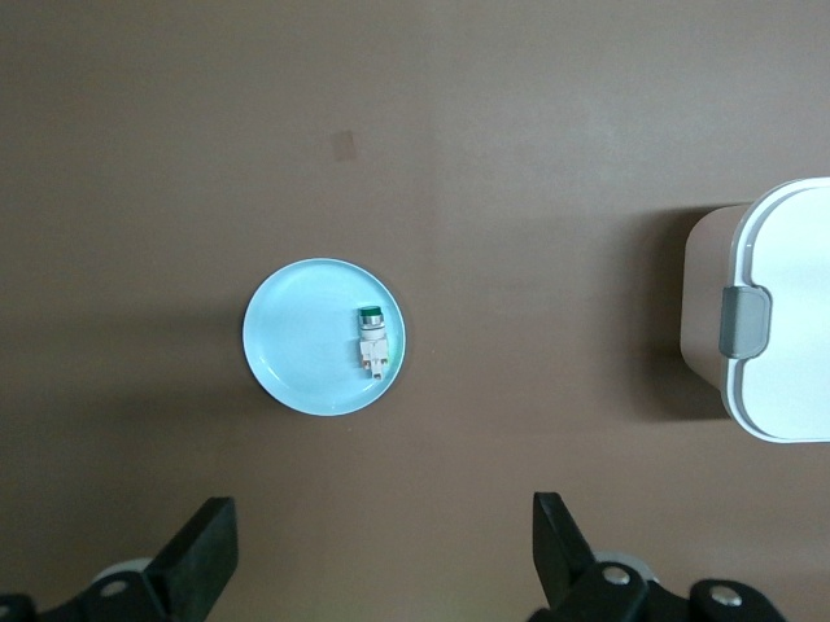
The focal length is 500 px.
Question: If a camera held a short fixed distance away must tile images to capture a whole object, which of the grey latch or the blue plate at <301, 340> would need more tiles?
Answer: The blue plate.

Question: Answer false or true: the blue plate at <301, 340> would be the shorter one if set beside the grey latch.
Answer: False.

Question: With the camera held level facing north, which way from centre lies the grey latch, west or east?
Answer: East.

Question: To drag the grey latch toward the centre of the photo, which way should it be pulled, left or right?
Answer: Left.

